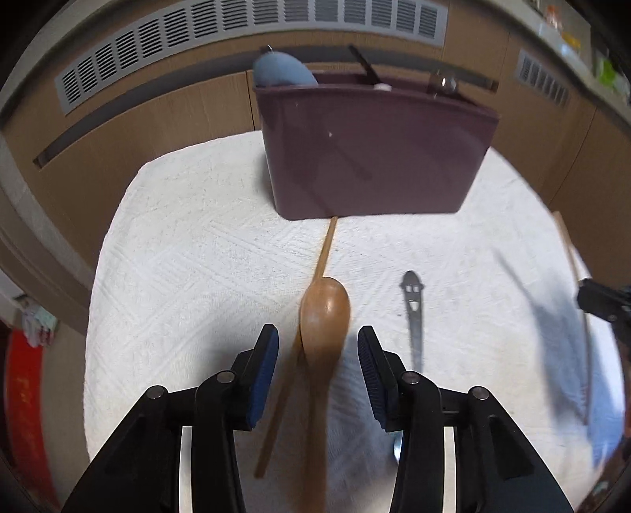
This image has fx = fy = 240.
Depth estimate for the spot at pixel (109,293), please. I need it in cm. 15.1 centimeters
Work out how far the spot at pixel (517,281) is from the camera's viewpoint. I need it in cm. 16.1 centimeters
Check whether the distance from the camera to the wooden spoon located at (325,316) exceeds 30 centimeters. no
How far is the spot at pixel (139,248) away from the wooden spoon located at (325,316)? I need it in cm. 17.7 centimeters
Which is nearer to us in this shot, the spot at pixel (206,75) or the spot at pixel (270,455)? the spot at pixel (270,455)
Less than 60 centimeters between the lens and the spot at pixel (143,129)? yes
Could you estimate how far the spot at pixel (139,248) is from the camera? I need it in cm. 17.8 centimeters
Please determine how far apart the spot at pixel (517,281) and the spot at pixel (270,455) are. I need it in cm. 23.1 centimeters
